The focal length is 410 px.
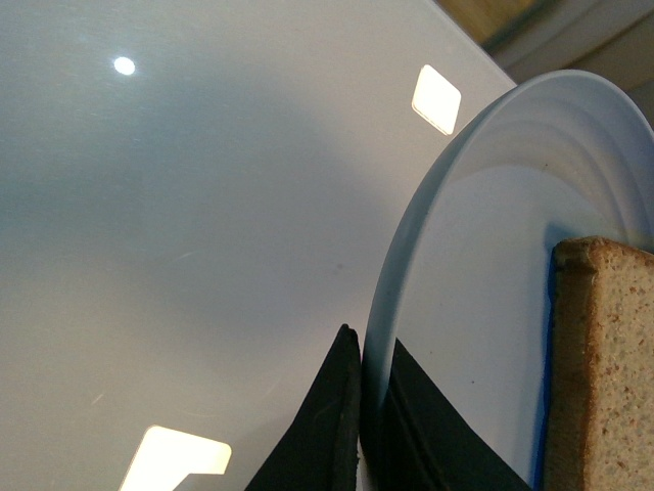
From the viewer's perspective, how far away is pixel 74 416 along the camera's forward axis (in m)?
0.227

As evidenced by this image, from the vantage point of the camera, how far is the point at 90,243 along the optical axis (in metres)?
0.247

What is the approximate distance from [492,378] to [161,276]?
0.687ft

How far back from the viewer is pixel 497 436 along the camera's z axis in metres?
0.137

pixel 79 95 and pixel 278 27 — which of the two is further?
pixel 278 27

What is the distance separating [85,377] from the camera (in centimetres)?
23.4

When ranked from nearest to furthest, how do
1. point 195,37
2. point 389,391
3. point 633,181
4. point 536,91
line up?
point 389,391
point 536,91
point 633,181
point 195,37

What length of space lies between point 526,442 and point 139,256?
233 mm

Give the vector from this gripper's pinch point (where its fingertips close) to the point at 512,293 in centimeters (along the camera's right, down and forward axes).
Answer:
(5.7, -0.7, 4.3)

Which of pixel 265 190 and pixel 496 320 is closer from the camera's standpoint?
pixel 496 320

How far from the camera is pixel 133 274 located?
0.257 meters

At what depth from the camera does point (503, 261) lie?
14.2 cm

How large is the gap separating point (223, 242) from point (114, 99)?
0.119 metres

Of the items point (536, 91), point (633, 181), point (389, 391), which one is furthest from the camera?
point (633, 181)

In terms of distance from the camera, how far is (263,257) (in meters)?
0.304

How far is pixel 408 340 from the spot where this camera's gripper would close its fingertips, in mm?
18

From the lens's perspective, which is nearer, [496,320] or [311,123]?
[496,320]

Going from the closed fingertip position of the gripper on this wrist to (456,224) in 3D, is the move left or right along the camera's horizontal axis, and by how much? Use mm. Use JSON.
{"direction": "right", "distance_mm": 31}

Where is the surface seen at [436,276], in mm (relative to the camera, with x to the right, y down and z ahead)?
(33, 7, 121)

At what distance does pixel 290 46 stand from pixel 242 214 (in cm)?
16.6

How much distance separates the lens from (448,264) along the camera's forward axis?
0.124 metres

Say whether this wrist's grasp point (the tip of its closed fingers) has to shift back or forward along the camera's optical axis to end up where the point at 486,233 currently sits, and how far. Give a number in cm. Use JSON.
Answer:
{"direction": "forward", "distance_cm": 3.5}

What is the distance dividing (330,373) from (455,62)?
49.8 cm

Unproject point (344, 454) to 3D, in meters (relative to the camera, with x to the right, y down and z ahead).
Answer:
(0.003, 0.031, 0.063)

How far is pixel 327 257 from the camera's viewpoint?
0.334 m

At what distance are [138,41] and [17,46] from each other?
72 mm

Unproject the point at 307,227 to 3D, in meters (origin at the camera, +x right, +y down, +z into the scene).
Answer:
(-0.016, -0.019, 0.330)
